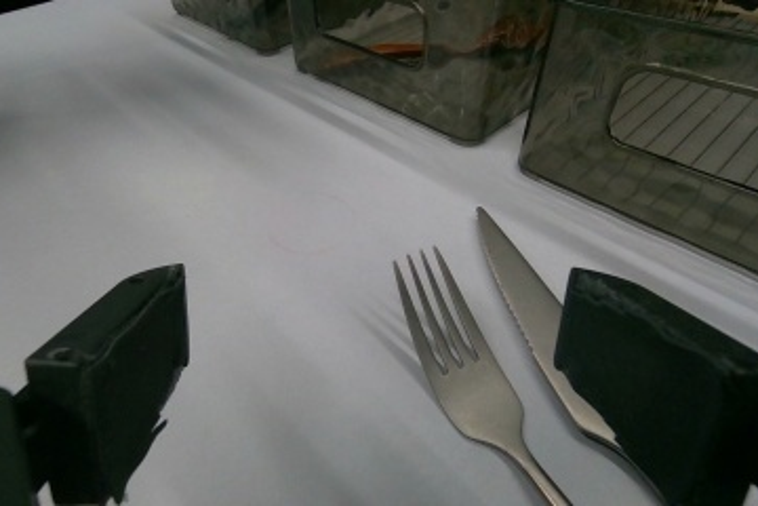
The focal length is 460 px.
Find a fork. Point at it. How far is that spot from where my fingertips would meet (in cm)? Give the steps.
Where the fingertips would meet: pixel (361, 279), depth: about 11.2 cm
Fork: pixel (476, 395), depth: about 13.9 cm
Forward = object depth - fingertip depth = 13.9 - 11.2 = 2.7 cm
Right of the fingertips: about 3.7 cm
Down from the fingertips: about 3.7 cm
Distance = sqrt(forward^2 + right^2 + down^2) = sqrt(2.7^2 + 3.7^2 + 3.7^2) = 5.9 cm
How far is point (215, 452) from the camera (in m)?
0.137
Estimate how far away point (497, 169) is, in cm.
21.7
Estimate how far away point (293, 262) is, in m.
0.189
